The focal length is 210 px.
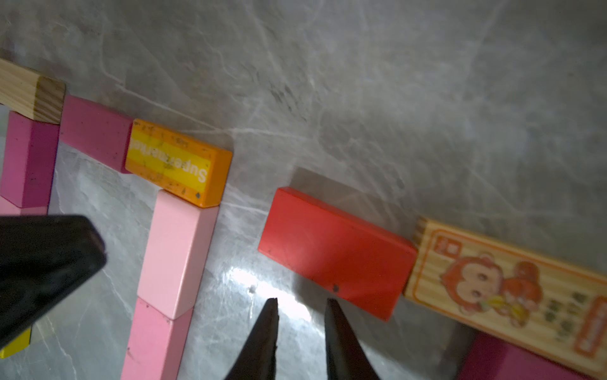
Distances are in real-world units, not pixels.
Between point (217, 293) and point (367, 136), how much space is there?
113 millimetres

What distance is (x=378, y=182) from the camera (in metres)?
0.095

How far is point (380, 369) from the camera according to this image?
0.322ft

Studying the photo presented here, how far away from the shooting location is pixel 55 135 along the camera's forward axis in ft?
0.520

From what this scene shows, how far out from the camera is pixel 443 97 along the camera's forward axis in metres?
0.086

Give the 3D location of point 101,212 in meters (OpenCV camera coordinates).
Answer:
(-0.141, 0.015, 0.150)

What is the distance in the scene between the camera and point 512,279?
7.1 centimetres

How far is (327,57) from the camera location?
0.100 metres

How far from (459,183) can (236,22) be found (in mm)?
129

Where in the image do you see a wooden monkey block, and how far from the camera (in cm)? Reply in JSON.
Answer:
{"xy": [506, 289], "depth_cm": 7.1}

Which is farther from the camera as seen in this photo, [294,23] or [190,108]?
[190,108]

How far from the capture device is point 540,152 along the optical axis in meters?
0.078

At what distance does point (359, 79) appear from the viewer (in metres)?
0.096

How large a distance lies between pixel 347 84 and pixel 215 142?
0.248 feet

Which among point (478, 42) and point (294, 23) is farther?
point (294, 23)

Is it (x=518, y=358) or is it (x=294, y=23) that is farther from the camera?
(x=294, y=23)

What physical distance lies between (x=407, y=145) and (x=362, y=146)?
1.9cm

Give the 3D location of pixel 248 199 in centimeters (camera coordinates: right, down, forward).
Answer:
(-2.8, 0.5, 11.4)

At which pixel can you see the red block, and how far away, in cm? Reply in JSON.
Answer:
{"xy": [335, 253], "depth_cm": 8.7}
